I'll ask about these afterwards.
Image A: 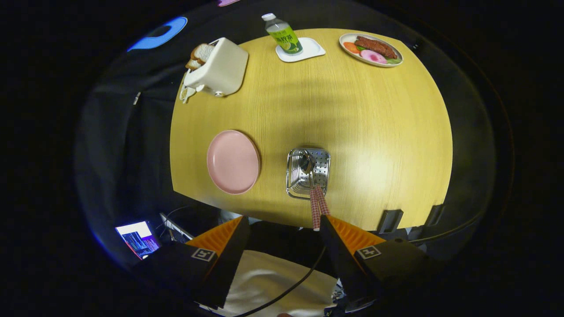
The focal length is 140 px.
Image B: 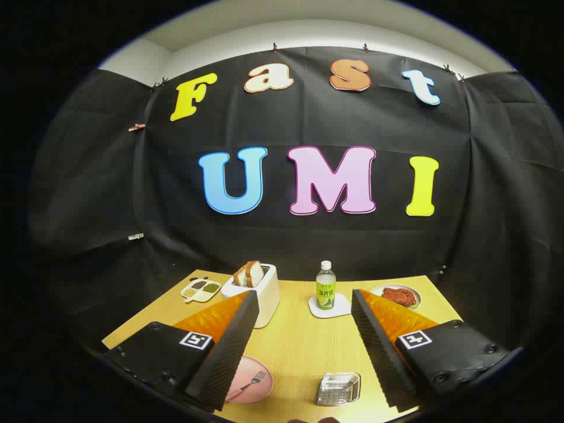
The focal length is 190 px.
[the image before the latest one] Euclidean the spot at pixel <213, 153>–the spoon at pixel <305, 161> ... 30.7 cm.
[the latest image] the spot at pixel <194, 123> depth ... 80.3 cm.
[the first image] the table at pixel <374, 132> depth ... 28.0 cm.
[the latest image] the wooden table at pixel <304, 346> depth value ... 39.5 cm.
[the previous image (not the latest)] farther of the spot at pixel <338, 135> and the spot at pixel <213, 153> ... The spot at pixel <213, 153>.
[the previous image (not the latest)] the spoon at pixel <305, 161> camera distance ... 32.8 cm.
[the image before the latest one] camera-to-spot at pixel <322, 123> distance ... 32.4 cm.
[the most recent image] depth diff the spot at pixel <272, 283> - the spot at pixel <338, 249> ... -21.7 cm.
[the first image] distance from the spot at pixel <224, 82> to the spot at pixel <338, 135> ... 35.4 cm.
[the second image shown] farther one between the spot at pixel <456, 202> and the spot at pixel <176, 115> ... The spot at pixel <176, 115>.
